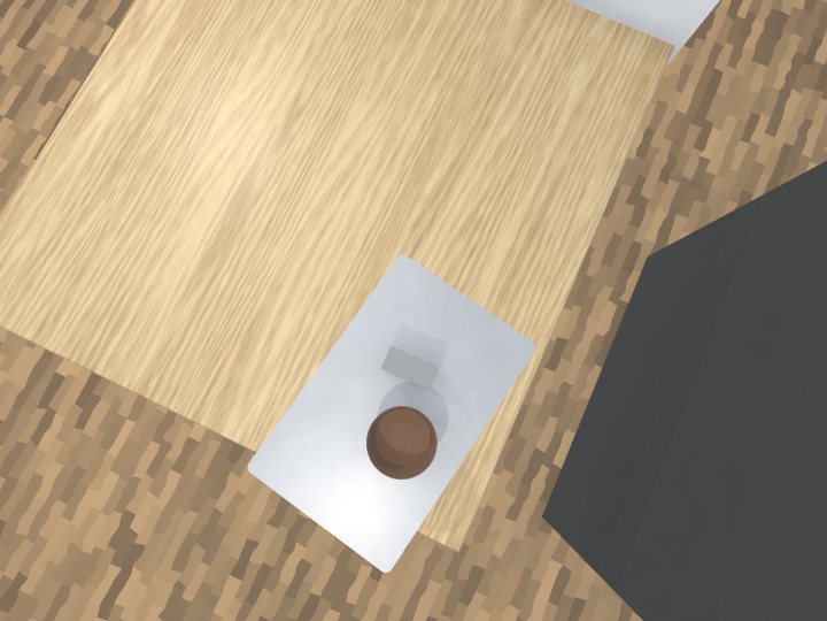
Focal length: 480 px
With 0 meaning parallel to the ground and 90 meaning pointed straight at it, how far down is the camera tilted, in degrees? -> 81
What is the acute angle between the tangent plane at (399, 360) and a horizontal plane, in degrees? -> 0
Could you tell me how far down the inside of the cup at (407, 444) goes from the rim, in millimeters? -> 60
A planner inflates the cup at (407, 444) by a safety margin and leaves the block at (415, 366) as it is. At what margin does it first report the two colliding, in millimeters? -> 29
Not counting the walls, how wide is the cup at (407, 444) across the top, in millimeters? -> 86
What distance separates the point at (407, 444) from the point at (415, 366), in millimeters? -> 118
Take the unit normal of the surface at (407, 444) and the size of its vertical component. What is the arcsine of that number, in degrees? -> 90
